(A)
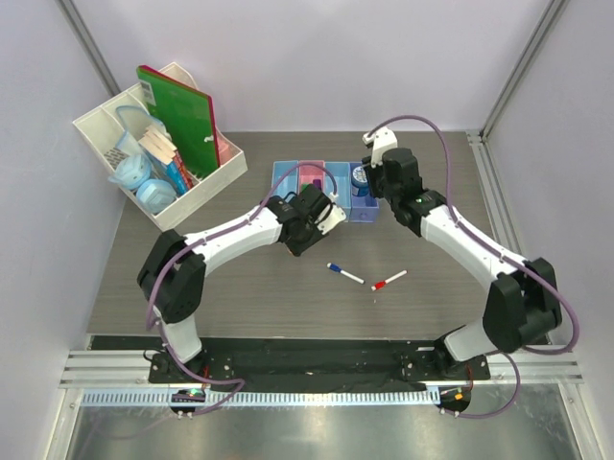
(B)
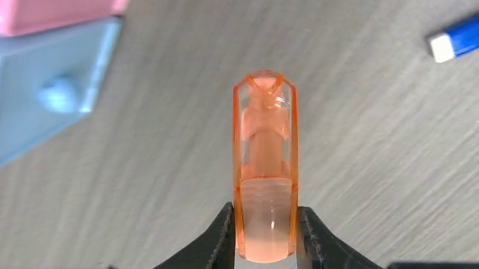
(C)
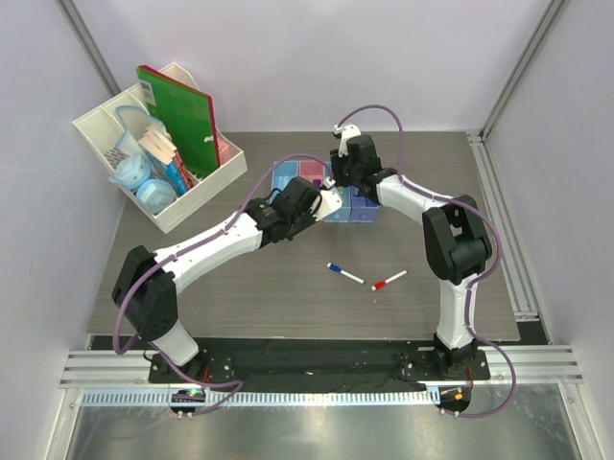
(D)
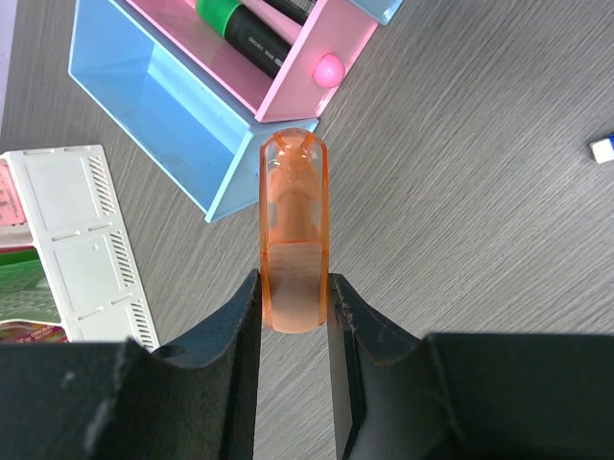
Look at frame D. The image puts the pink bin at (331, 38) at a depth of 20.6cm.
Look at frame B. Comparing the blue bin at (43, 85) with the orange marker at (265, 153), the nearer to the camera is the orange marker.
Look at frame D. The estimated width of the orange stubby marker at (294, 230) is 2.5cm.
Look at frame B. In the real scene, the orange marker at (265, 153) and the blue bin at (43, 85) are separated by 11.9cm, point to point.
